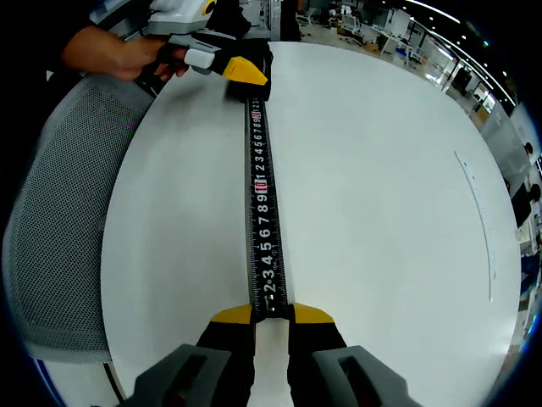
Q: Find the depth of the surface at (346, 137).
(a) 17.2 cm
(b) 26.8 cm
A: a
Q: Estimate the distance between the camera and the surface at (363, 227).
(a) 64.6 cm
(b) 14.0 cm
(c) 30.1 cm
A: b
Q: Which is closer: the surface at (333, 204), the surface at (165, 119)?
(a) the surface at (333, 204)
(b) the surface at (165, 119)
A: a
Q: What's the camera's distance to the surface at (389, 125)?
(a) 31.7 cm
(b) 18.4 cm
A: b
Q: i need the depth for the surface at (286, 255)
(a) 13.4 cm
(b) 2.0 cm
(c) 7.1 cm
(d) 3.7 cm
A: a
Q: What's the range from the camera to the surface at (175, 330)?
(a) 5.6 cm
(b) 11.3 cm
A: b
